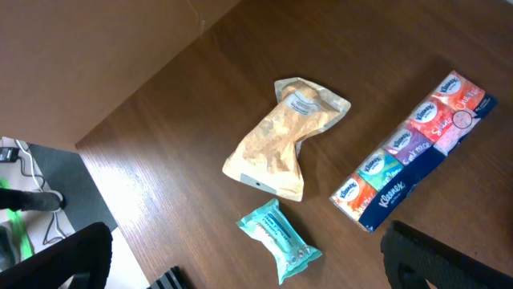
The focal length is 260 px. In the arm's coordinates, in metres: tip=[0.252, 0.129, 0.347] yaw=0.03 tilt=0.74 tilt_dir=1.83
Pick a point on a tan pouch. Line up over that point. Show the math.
Tan pouch: pixel (260, 164)
Going straight down, the gripper lands at: (299, 220)
Error right in the image ≈ -0.059 m
Error up in the image ≈ 0.090 m
Image right, in the arm's axes = (cos(yaw), sin(yaw)) = (cos(0.03), sin(0.03)) = (1.000, 0.030)
Image up, in the arm's axes = (-sin(yaw), cos(yaw)) = (-0.030, 1.000)
Move = error right × image right + error up × image up = -0.059 × (1.000, 0.030) + 0.090 × (-0.030, 1.000) = (-0.062, 0.088) m
Target = tip + move = (0.252, 0.129) + (-0.062, 0.088) = (0.190, 0.217) m
Length of the move = √((-0.062)² + 0.088²) = 0.108 m
Lined up to begin with (within 0.02 m)? 0.108 ≥ 0.02, so no
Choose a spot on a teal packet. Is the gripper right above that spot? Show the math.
Teal packet: pixel (266, 225)
Going straight down, the gripper lands at: (299, 220)
Error right in the image ≈ -0.048 m
Error up in the image ≈ -0.008 m
Image right, in the arm's axes = (cos(yaw), sin(yaw)) = (cos(0.03), sin(0.03)) = (1.000, 0.030)
Image up, in the arm's axes = (-sin(yaw), cos(yaw)) = (-0.030, 1.000)
Move = error right × image right + error up × image up = -0.048 × (1.000, 0.030) + (-0.008) × (-0.030, 1.000) = (-0.048, -0.009) m
Target = tip + move = (0.252, 0.129) + (-0.048, -0.009) = (0.204, 0.120) m
Length of the move = √((-0.048)² + (-0.009)²) = 0.049 m
Lined up (within 0.02 m)? 0.049 ≥ 0.02, so no
